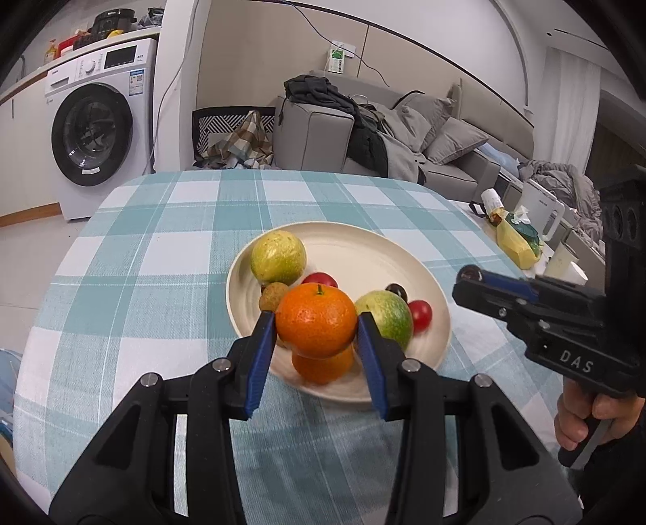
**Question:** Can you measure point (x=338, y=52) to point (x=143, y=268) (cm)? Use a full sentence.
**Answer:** The distance of point (x=338, y=52) from point (x=143, y=268) is about 165.9 centimetres.

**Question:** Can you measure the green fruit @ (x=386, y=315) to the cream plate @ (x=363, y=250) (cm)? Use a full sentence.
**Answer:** The distance of the green fruit @ (x=386, y=315) from the cream plate @ (x=363, y=250) is about 12.9 centimetres.

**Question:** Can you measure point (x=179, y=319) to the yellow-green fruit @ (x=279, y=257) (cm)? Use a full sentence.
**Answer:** The distance of point (x=179, y=319) from the yellow-green fruit @ (x=279, y=257) is about 9.9 centimetres.

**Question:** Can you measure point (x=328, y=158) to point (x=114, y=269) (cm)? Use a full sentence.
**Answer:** The distance of point (x=328, y=158) from point (x=114, y=269) is about 88.4 centimetres.

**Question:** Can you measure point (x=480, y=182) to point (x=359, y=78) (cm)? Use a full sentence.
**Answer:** The distance of point (x=480, y=182) from point (x=359, y=78) is about 105.1 centimetres.

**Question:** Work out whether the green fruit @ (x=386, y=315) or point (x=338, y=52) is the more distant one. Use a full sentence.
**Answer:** Of the green fruit @ (x=386, y=315) and point (x=338, y=52), the more remote from the camera is point (x=338, y=52).

